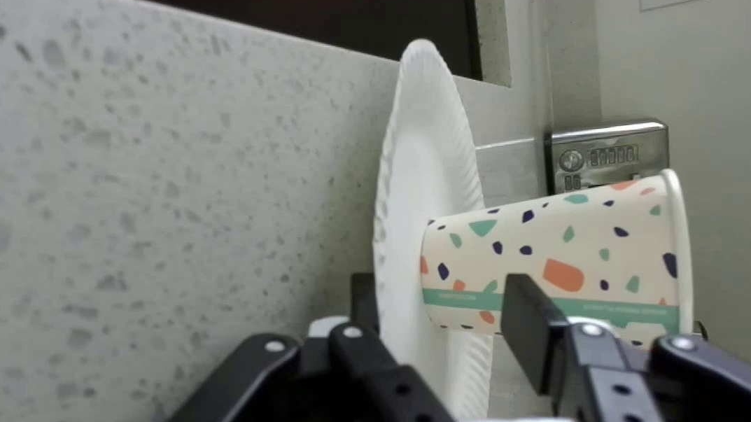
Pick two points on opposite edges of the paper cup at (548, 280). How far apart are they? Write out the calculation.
Actual span ≈ 11.0 cm
Endpoints: (426, 308), (690, 250)
Span in the image = √((690 - 426)² + (308 - 250)²) = 270 px
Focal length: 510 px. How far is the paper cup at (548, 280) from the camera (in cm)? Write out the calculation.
Distance = focal length × actual span / span in the image = 510 × 11.0 / 270 = 20.8 cm
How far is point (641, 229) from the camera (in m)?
0.18
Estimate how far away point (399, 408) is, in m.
0.09
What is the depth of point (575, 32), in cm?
111.1
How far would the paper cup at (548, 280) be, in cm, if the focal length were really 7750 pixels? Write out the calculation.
Distance = focal length × actual span / span in the image = 7750 × 11.0 / 270 = 315.7 cm
